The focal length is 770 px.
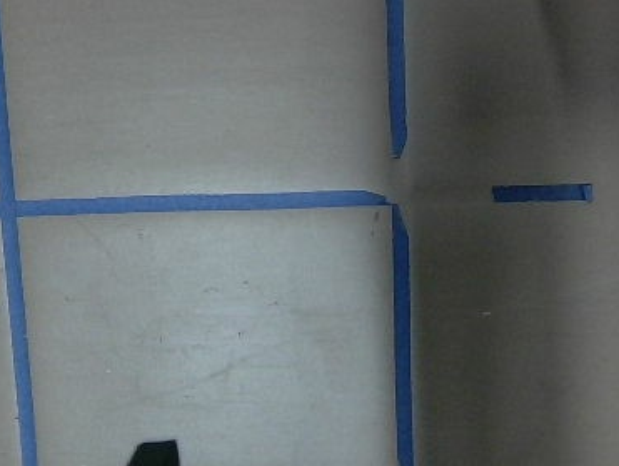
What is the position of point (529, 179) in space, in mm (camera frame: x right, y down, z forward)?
(133, -32, 460)

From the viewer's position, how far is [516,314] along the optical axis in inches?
18.79

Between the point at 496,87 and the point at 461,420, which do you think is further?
the point at 461,420

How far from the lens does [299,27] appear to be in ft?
1.487

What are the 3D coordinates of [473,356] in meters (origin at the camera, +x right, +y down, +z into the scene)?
(0.102, 0.077, 0.485)

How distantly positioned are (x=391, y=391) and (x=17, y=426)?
240 mm

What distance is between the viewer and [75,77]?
0.470 metres

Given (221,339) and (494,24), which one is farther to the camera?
(221,339)

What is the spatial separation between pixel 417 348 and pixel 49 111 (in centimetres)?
26.8

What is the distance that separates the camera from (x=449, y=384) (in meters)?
0.490

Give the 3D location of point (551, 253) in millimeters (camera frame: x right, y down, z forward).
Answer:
(148, 12, 468)

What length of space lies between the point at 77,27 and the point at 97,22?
12 millimetres

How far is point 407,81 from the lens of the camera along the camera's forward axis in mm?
454

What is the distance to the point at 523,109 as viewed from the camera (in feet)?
1.483

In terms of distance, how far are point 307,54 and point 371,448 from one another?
25.1 centimetres

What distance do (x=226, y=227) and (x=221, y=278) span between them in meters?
0.032

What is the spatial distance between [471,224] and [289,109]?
13.1 centimetres

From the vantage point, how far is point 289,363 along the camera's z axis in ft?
1.627

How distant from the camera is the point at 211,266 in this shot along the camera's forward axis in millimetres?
487

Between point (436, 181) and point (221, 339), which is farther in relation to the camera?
point (221, 339)

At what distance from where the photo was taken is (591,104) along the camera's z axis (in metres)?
0.448
